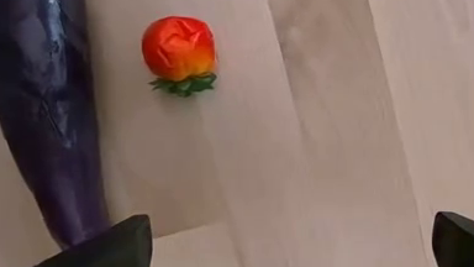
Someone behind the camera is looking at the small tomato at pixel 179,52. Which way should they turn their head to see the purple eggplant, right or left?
left
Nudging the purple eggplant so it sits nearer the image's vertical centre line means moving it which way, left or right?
right
